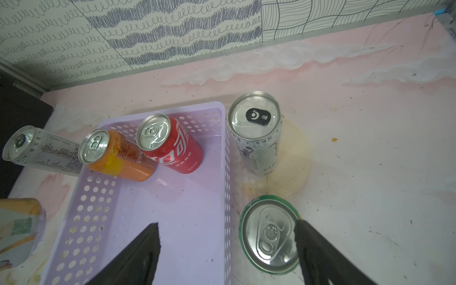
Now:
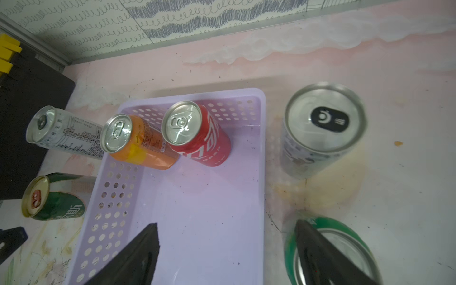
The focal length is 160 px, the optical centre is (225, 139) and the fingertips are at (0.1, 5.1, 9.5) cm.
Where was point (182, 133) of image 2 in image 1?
[155, 140]
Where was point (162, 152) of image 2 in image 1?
[138, 163]
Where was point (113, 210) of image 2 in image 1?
[89, 224]
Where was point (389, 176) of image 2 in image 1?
[330, 166]
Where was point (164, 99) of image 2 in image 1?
[140, 115]
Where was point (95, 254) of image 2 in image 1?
[68, 270]
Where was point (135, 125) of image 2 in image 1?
[112, 137]
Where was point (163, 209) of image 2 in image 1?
[140, 219]
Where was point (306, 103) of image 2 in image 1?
[243, 107]
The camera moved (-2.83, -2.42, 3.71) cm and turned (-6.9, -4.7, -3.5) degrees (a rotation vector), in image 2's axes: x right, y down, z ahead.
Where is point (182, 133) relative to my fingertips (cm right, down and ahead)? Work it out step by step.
Match in image 1: (155, 140)
Lens distortion: small
With the camera's turn undone = (155, 140) rotated by (6.9, 4.7, 3.5) degrees = (170, 117)
Parallax in y = 117 − 133 = -16 px
Pixels from centre = 117 − 139 = -22 px
Depth = (focal length × move down − pixels from centre × move ahead) / parallax = (160 × (-2.42) − (-22) × 3.71) / (-16) = (-387.2 − (-81.62)) / (-16) = -305.58 / (-16) = 19.1 cm
Right of the camera = (x − centre x) × depth / focal length = (182 − 225) × 19.1 / 160 = -5.1 cm
Down from the camera = (y − centre y) × depth / focal length = (133 − 139) × 19.1 / 160 = -0.7 cm
Offset = (right, down, depth) − fingertips = (-5.1, -0.7, 19.1) − (0.1, 5.1, 9.5) = (-5.2, -5.8, 9.6) cm
Between the fingers? no
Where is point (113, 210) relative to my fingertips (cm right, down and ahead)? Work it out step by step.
Match in image 1: (89, 224)
Lens distortion: small
With the camera's turn undone = (89, 224) rotated by (6.9, 4.7, 3.5) degrees = (112, 189)
Parallax in y = 189 − 210 = -21 px
Pixels from centre = 189 − 139 = 50 px
Depth = (focal length × move down − pixels from centre × move ahead) / parallax = (160 × (-2.42) − 50 × 3.71) / (-21) = (-387.2 − 185.5) / (-21) = -572.7 / (-21) = 27.3 cm
Right of the camera ≈ -19.3 cm
Down from the camera ≈ 11.3 cm
Offset = (right, down, depth) − fingertips = (-19.3, 11.3, 27.3) − (0.1, 5.1, 9.5) = (-19.4, 6.2, 17.8) cm
Between the fingers? no
